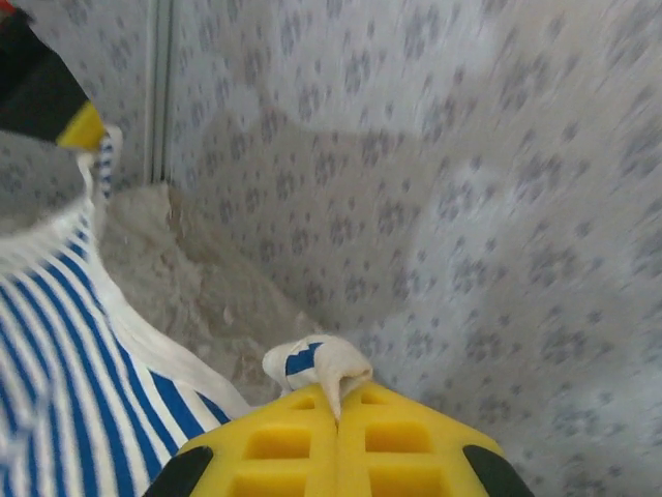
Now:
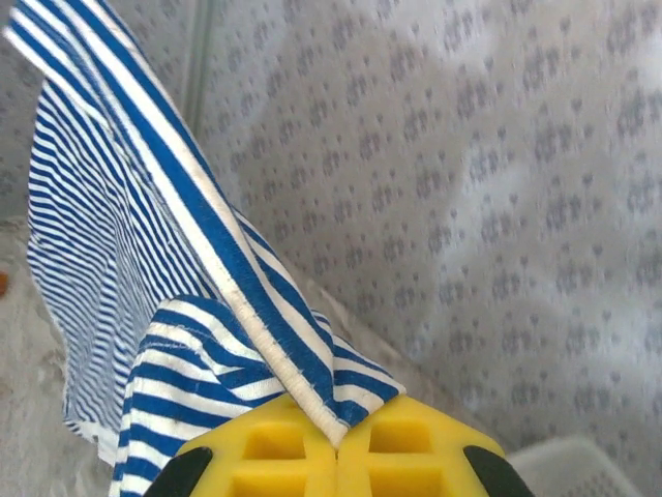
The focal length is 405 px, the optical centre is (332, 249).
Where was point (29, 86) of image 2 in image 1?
out of view
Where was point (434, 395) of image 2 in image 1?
hidden
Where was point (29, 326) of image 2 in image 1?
out of view
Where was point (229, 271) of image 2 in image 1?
moved
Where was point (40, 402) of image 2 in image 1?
out of view
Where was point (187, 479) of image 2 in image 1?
on the gripper
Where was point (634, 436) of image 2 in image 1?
out of view
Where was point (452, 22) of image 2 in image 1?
out of view
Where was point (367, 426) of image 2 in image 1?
on the gripper
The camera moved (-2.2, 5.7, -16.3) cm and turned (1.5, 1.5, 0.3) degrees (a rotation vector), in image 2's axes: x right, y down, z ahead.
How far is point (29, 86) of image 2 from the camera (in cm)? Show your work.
Match in image 1: out of view, so can't triangulate
Estimated depth ≈ 64.1 cm
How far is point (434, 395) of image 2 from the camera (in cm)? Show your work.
Match in image 1: hidden, so can't triangulate
Estimated depth ≈ 67.4 cm
